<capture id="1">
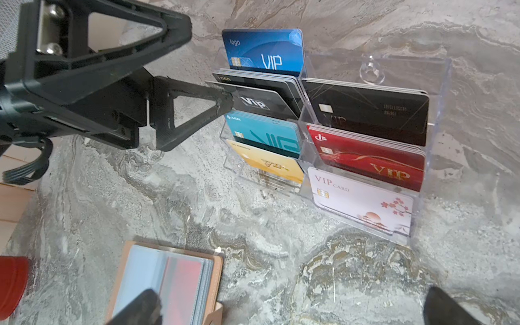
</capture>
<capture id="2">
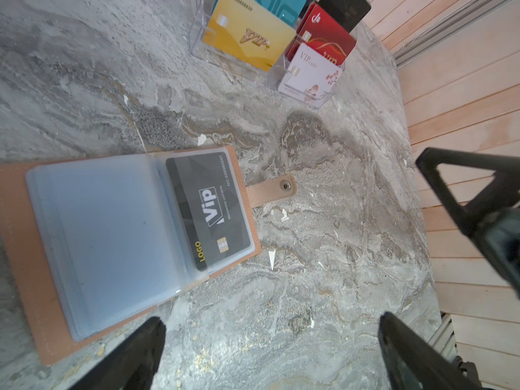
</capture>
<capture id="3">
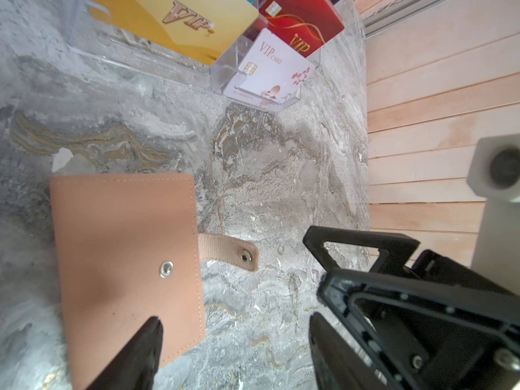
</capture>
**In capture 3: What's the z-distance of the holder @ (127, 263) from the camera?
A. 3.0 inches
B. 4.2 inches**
B

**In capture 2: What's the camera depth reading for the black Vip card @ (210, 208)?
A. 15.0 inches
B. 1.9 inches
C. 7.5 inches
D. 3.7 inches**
C

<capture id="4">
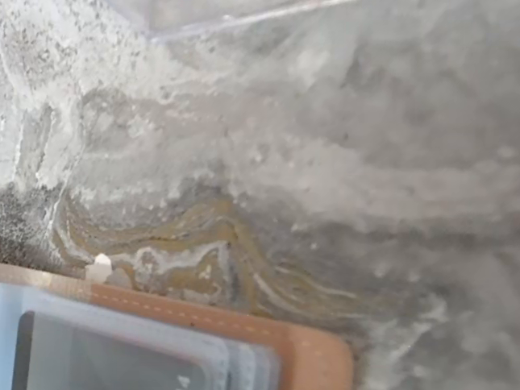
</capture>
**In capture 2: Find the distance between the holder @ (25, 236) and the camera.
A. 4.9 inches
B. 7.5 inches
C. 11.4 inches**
A

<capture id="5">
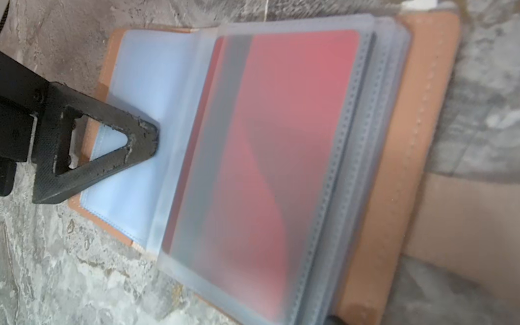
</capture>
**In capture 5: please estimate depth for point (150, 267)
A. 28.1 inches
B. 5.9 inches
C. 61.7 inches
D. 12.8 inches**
B

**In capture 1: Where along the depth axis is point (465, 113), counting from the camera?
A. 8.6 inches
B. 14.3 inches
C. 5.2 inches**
A

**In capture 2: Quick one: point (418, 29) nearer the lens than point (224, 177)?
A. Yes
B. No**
B

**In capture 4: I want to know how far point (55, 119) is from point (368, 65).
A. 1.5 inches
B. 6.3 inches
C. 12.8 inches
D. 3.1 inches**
D

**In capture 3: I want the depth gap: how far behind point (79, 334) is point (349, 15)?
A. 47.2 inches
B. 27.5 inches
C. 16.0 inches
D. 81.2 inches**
C

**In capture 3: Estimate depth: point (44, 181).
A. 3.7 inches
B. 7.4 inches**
A

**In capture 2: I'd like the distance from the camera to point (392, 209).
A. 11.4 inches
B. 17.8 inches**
B

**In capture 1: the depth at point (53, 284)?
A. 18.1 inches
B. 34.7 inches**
A

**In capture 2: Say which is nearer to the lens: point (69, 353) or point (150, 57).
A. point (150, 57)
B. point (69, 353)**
B

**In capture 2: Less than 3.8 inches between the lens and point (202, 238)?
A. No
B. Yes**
A

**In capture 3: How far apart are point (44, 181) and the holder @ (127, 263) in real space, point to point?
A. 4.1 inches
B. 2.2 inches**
B

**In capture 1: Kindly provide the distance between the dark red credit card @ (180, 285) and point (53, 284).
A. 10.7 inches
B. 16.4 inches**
A

